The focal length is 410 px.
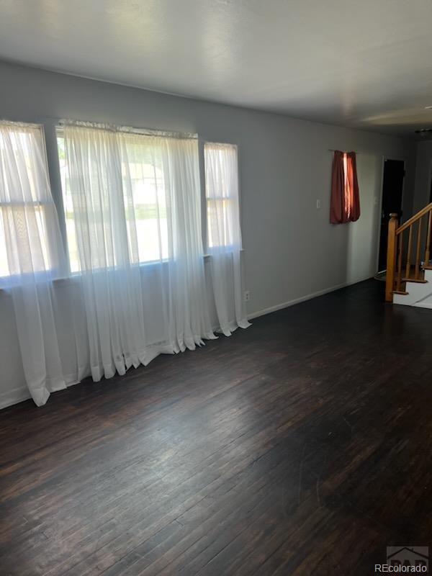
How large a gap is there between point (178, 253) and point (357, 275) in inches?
173

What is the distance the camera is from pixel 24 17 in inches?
85.8

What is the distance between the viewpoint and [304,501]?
2.10 m

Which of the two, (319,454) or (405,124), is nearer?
(319,454)

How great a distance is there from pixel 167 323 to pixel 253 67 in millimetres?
2472

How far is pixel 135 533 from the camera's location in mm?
1937

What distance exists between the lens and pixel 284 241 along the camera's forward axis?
5680 millimetres

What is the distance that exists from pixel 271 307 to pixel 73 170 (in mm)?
3284

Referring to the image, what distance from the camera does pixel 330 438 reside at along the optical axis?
8.70ft

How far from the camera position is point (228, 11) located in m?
2.16

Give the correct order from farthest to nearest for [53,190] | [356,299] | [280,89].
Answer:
[356,299], [280,89], [53,190]

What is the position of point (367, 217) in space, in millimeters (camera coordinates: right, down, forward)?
(2762, -1292, 7398)

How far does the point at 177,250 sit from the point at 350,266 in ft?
13.3

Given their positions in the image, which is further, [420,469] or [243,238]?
[243,238]

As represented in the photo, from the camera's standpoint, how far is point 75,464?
247cm

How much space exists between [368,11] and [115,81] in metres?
2.11

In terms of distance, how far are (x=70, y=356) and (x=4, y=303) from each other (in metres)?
0.73

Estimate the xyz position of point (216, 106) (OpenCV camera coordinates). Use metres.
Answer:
(0.00, -1.99, 4.45)

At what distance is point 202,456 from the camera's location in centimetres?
251

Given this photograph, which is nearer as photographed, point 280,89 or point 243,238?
point 280,89

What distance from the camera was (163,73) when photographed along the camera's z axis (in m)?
3.26

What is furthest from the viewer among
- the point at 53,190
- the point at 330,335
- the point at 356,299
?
the point at 356,299

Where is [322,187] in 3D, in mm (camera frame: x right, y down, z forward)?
(1621, -1533, 6195)
